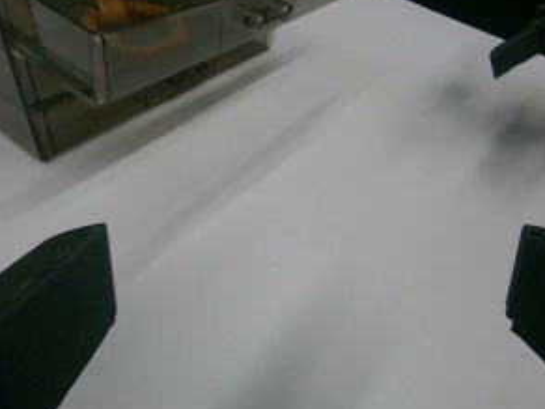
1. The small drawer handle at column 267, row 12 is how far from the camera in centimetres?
About 23.0 centimetres.
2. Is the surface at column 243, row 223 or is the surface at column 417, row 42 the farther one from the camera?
The surface at column 417, row 42.
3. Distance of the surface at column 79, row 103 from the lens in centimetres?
About 23.8 centimetres.
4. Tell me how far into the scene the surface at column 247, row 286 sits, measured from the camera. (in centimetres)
About 20.9 centimetres.
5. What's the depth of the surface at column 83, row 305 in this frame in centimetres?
About 7.5 centimetres.
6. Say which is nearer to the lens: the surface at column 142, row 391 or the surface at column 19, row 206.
The surface at column 142, row 391.
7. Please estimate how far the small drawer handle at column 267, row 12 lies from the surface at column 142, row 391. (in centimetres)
About 20.4 centimetres.
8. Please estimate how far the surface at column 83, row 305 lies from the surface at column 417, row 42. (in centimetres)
About 47.5 centimetres.
